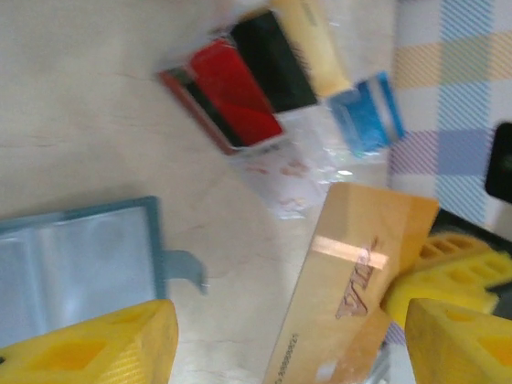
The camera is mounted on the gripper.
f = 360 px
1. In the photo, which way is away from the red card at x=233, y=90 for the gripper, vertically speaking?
down
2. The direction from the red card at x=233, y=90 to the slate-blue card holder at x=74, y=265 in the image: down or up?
down
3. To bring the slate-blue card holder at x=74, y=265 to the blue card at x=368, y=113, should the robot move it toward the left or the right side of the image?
right
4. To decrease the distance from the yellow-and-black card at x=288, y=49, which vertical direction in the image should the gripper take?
up
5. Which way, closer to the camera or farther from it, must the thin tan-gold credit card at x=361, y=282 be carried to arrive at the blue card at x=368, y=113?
farther
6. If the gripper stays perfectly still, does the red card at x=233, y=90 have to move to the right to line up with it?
Yes.
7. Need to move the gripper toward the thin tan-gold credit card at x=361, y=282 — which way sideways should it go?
right
